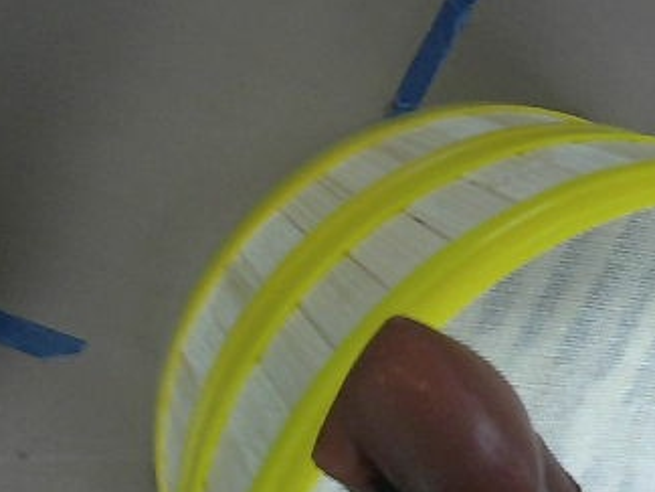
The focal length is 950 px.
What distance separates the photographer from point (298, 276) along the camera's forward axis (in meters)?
0.245

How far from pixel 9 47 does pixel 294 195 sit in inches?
3.68

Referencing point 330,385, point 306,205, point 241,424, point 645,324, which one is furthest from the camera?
point 306,205

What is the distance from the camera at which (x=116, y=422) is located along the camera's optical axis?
320mm

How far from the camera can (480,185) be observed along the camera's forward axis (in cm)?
22.7

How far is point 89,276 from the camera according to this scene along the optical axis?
30.3cm

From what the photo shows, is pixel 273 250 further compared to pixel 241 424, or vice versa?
pixel 273 250

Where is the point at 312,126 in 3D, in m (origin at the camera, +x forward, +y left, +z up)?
(0.309, 0.005, 0.039)

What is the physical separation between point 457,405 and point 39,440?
21.0cm

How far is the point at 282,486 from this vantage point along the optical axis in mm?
206

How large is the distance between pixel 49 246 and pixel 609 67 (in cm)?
20.2

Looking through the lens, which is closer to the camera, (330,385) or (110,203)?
(330,385)

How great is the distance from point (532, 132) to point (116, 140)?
0.128 meters

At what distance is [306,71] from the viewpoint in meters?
0.304

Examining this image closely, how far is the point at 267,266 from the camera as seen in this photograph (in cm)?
27.4

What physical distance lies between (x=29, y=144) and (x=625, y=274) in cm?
17.7

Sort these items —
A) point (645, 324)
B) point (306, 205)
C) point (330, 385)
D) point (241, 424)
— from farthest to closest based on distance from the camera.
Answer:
point (306, 205) → point (645, 324) → point (241, 424) → point (330, 385)

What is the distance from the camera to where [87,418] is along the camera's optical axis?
0.316m

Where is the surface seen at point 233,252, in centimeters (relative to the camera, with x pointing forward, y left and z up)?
(30.3, 3.0, -0.2)

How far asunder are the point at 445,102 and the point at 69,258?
13.3cm

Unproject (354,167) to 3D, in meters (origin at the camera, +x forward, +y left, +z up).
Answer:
(0.287, -0.008, 0.024)

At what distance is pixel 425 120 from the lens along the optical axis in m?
0.301

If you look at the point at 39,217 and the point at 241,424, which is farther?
the point at 39,217
